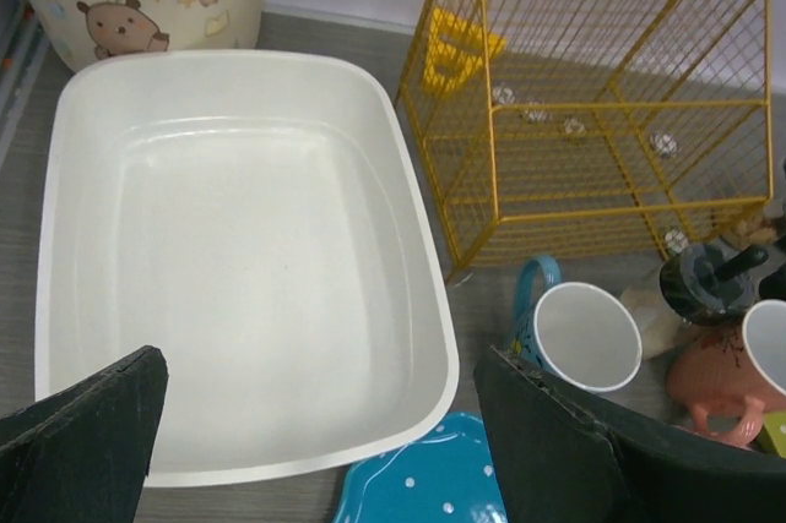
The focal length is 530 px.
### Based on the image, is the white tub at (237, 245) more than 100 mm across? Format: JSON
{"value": true}

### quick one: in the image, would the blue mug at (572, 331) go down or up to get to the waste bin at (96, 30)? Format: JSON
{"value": "up"}

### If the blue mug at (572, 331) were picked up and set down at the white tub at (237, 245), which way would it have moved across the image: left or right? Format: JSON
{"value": "left"}

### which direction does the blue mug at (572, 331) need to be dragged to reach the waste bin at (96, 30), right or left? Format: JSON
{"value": "left"}

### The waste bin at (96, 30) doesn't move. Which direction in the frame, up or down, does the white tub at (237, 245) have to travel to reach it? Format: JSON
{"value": "up"}

